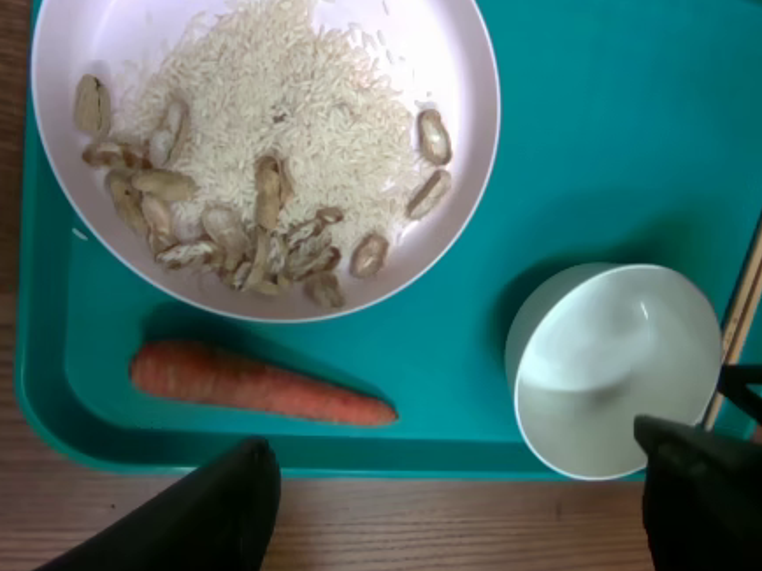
Question: Right or left: which way to slide the gripper toward the scrap-filled plate at (304,44)? Use a full sentence.
Answer: The lateral correction needed for the scrap-filled plate at (304,44) is to the left.

Question: Right or left: which way to slide the gripper toward the carrot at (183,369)? Use a full sentence.
Answer: The lateral correction needed for the carrot is to the left.

Question: Right or left: which way to slide the gripper toward the bowl at (615,339)? Use a full sentence.
Answer: The lateral correction needed for the bowl at (615,339) is to the right.

